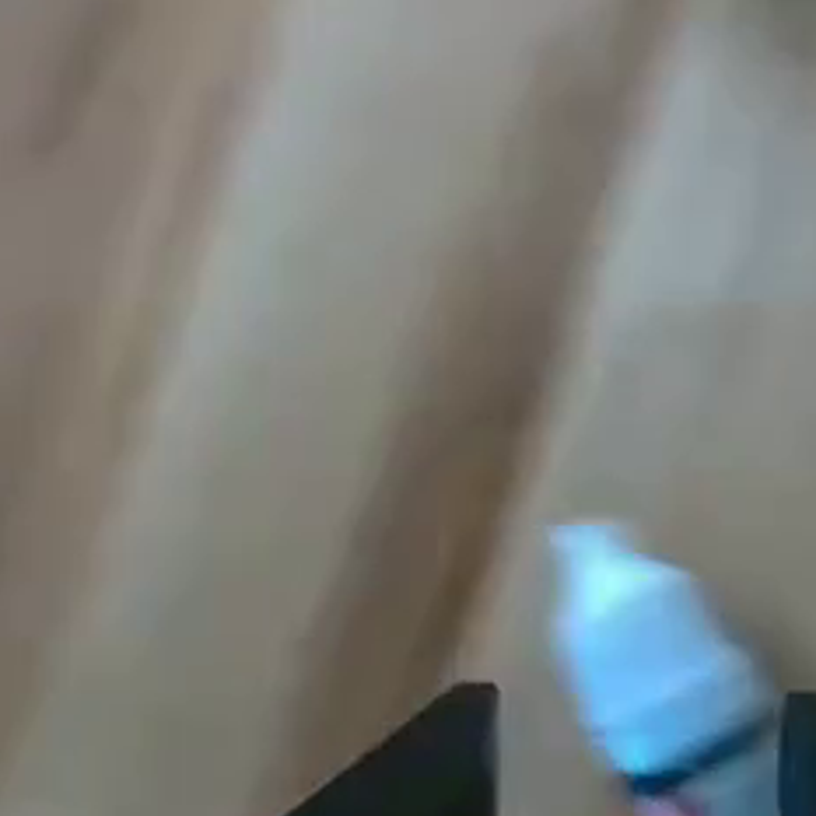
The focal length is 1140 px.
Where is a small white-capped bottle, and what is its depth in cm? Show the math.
Pixel: (677, 698)
Edge pixels: (618, 772), (776, 697)
Apparent size = √((776 − 618)² + (772 − 697)²) = 175 px
Real size ≈ 1.9 cm
Depth = focal length × real size ÷ apparent size = 1140 × 1.9 ÷ 175 = 12.4 cm
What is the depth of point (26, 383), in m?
0.124
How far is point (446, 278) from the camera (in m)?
0.127
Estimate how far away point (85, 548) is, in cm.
12.4
